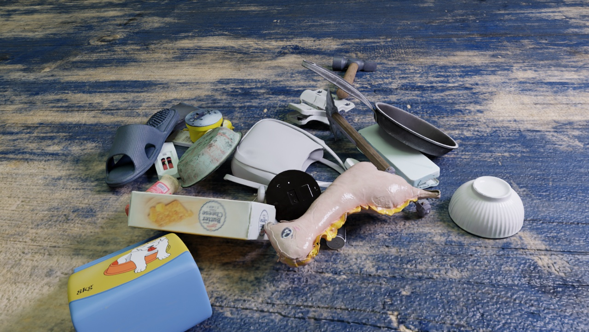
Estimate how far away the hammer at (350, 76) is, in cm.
113.3
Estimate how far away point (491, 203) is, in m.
0.673
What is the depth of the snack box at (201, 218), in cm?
67.1
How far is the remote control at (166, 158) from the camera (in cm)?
90.3
